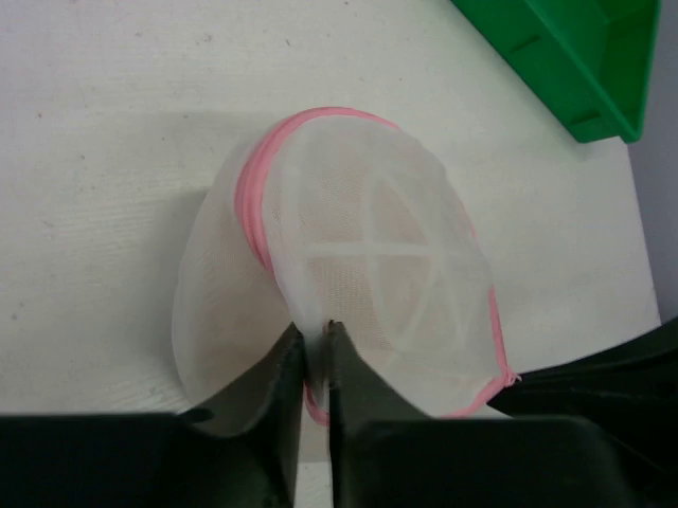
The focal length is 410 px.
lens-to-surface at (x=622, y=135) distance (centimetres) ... 46.0
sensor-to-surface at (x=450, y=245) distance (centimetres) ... 21.6
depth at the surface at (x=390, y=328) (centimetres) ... 18.5
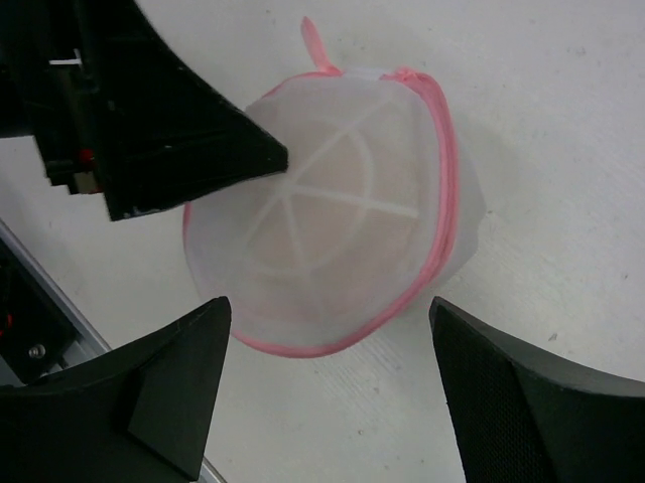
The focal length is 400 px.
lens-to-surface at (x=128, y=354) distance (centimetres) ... 9.0
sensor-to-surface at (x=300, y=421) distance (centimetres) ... 32.1
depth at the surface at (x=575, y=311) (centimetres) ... 28.2
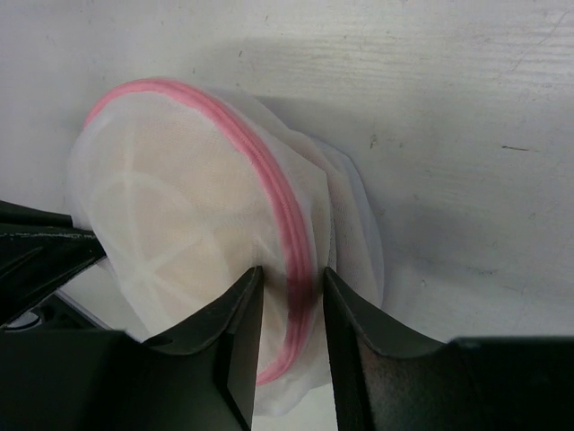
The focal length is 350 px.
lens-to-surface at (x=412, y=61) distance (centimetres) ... 16.0
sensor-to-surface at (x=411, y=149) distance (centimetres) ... 17.0
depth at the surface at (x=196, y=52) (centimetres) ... 23.4
